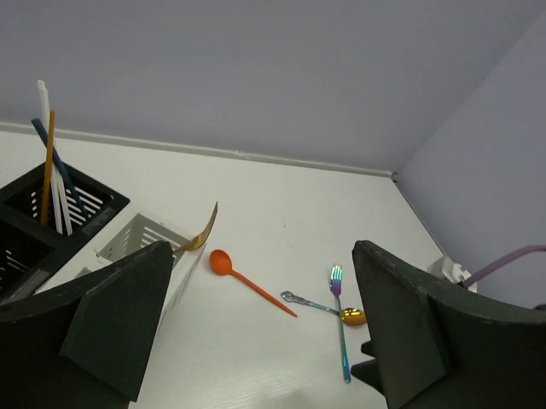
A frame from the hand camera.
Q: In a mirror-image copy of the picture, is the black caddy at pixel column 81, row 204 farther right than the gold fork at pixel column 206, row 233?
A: yes
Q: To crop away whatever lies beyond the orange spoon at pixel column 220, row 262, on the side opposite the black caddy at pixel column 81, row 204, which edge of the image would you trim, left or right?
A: right
